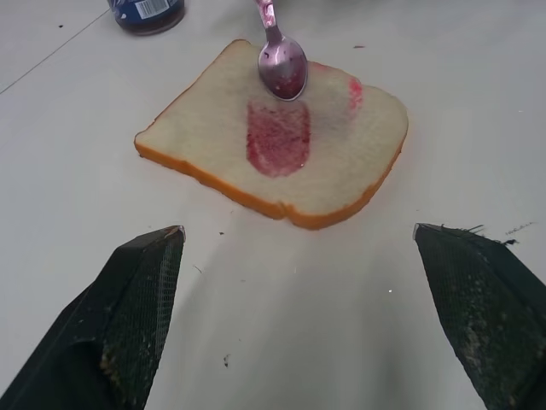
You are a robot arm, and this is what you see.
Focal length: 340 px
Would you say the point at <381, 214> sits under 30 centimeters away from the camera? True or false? True.
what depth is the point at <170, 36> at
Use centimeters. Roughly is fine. 27
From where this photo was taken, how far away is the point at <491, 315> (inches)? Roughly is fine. 3
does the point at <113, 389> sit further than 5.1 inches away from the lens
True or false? False.
